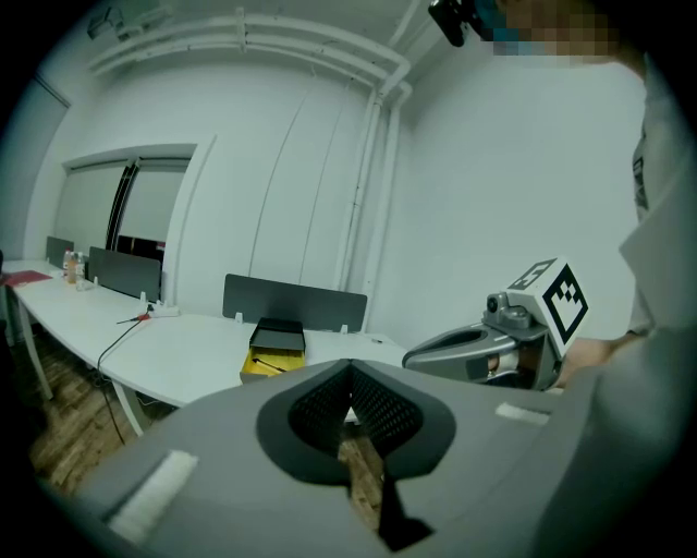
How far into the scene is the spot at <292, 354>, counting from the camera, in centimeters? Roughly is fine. 60
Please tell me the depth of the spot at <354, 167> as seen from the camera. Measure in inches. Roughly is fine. 40
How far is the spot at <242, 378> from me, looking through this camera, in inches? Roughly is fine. 14
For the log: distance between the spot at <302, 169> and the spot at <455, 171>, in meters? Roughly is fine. 0.97
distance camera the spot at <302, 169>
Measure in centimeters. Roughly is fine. 93
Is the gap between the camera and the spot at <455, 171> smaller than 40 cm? no
